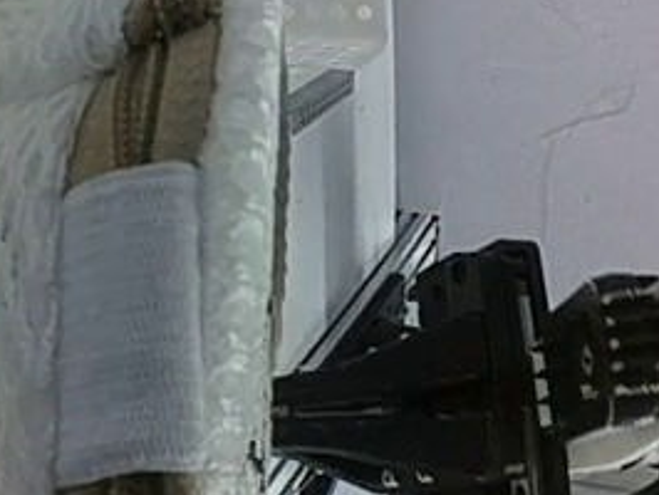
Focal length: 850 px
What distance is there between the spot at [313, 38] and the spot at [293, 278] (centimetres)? roughly 18.7 cm
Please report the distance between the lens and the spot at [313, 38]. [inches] Maybe 18.9 in.
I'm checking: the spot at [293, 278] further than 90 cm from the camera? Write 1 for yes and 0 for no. 0
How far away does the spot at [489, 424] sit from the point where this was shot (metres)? 0.243 m or so.
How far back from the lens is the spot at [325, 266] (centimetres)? Around 65.8 cm.
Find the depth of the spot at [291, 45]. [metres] The depth is 0.472 m.
